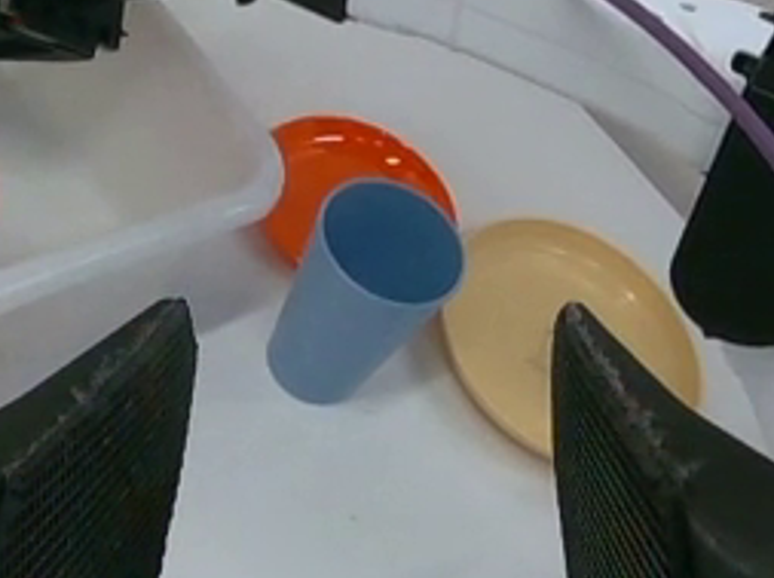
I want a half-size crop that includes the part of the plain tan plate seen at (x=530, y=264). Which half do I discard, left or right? left
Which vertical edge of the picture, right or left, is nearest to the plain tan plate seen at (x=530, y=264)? right
